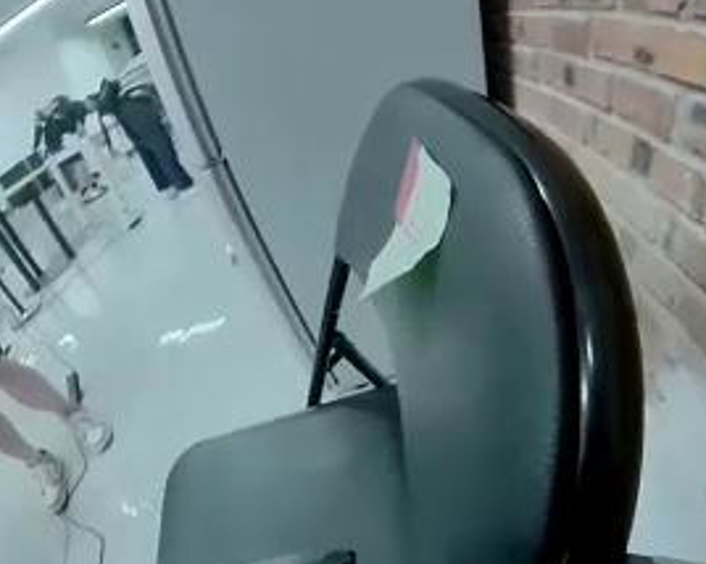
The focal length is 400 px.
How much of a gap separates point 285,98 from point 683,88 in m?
0.609

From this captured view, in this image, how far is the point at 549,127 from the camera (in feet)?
1.915

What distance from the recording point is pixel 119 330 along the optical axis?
2.115 metres

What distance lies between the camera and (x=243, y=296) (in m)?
1.833

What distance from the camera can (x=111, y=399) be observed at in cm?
172.8

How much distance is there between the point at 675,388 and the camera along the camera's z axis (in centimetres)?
34.8

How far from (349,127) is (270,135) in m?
0.140

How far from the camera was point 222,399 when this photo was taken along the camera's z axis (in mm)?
1423

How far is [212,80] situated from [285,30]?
146mm

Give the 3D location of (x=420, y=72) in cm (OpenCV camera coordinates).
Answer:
(9.9, -37.0, 68.4)

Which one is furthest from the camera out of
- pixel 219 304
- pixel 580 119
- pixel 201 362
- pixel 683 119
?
pixel 219 304

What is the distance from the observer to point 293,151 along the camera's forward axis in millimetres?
764

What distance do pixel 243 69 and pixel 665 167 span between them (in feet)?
2.135

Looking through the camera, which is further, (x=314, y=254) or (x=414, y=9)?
(x=314, y=254)

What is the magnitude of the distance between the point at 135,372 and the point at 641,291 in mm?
1956

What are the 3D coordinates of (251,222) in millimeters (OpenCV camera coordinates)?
(-204, -120, 845)

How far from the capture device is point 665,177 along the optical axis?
0.319 meters

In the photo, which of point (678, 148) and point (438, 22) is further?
point (438, 22)

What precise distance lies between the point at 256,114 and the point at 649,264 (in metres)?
0.668

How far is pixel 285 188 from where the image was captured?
80.3cm

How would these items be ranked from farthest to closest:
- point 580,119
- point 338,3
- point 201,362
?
1. point 201,362
2. point 338,3
3. point 580,119

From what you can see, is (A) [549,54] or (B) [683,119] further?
(A) [549,54]

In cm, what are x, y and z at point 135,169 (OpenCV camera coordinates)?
(-199.4, -104.3, 371.5)
